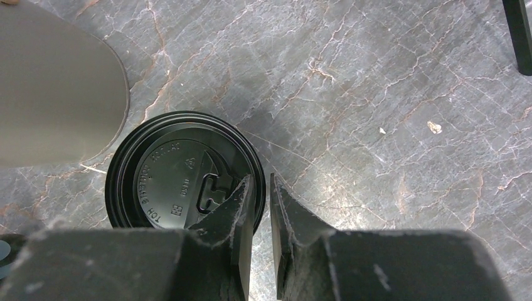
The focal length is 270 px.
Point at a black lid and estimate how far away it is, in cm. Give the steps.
Pixel: (185, 157)
Edges: (109, 168), (262, 172)
Span in pixels = √((262 − 109)² + (172 − 168)²) = 153 px
True span ≈ 9.0 cm
Distance from the camera = focal length × true span / span in pixels = 270 × 9.0 / 153 = 15.9 cm
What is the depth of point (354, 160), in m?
0.188
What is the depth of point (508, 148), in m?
0.176
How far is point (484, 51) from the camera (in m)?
0.176
